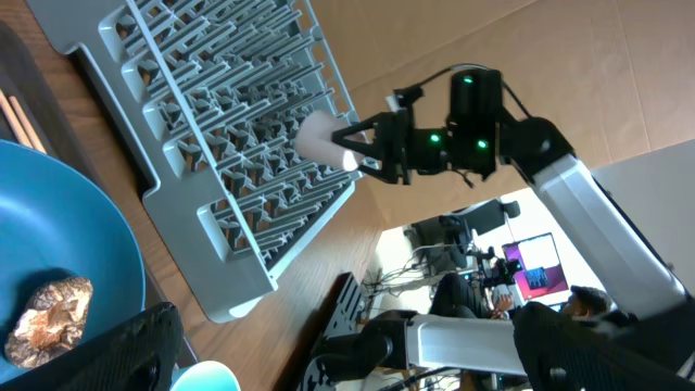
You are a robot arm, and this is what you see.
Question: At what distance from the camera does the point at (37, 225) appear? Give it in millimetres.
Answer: Approximately 272 mm

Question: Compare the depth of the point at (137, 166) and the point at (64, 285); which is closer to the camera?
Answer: The point at (64, 285)

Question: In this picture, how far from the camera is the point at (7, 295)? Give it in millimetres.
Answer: Approximately 250 mm

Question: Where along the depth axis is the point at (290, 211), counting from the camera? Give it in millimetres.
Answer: Approximately 578 mm

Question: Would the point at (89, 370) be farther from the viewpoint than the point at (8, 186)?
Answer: No

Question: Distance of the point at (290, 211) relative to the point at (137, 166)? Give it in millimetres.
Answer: Approximately 247 mm

